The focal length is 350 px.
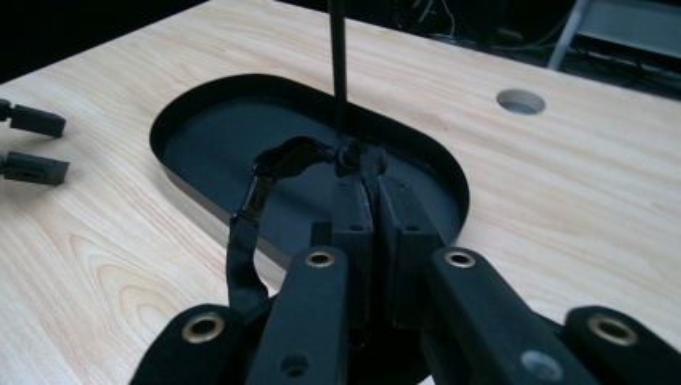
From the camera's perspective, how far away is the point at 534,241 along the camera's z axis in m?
0.251

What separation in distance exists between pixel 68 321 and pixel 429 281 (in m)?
0.255

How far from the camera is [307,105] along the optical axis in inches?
14.27

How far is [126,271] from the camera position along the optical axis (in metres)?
0.248

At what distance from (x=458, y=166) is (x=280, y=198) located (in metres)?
0.142

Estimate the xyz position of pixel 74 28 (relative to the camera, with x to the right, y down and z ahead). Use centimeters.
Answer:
(-47.3, -29.7, 61.9)

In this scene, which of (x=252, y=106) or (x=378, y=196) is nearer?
(x=378, y=196)

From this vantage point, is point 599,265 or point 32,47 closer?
point 599,265

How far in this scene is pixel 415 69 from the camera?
0.423m

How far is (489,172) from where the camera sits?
0.984 ft

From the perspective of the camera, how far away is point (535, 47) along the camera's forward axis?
1679 mm

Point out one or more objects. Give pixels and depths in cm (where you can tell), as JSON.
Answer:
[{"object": "thin black pole", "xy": [338, 64], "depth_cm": 28.2}, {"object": "thin black strap", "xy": [241, 223]}]

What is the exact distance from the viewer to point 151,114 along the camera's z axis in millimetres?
381

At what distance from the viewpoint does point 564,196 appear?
27.8cm

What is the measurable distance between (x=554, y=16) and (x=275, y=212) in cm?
186.1

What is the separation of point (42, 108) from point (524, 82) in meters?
0.555

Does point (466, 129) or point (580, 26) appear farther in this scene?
point (580, 26)

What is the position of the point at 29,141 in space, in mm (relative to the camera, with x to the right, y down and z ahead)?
(-318, -53, 356)
